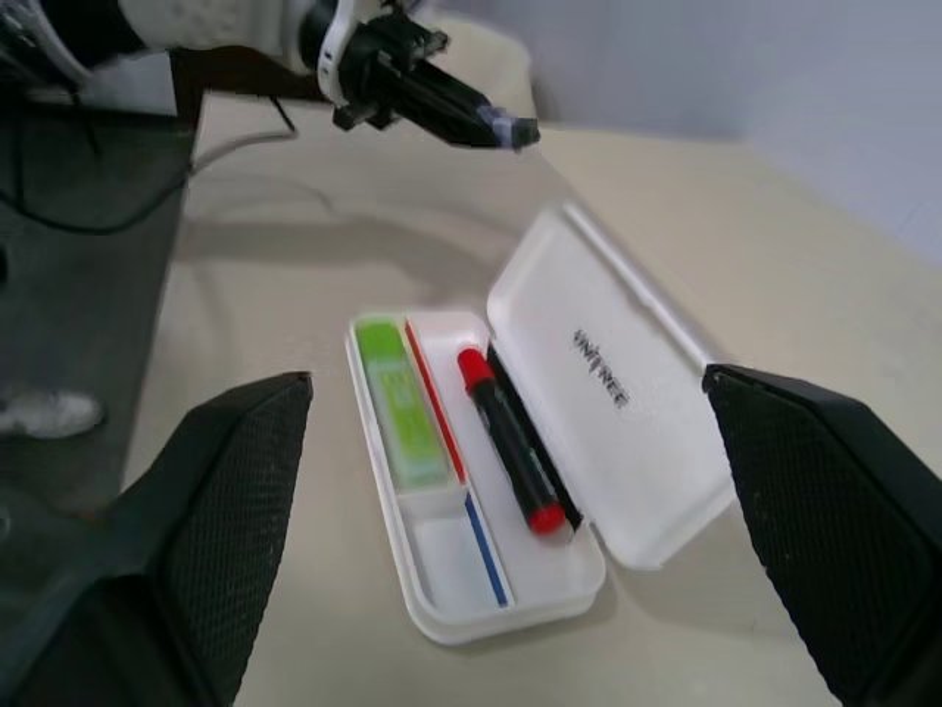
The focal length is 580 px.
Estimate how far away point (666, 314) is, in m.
0.26
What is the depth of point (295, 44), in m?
0.34
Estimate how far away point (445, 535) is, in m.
0.25
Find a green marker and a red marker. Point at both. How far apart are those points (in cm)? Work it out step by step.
Green marker: at (414, 448), depth: about 28.0 cm
Red marker: at (535, 492), depth: about 26.3 cm
Difference across the image: about 5.9 cm
Depth difference = 28.0 - 26.3 = 1.7 cm
Straight-line distance = sqrt(difference across the image^2 + depth difference^2) = sqrt(5.9^2 + 1.7^2) = 6.1 cm
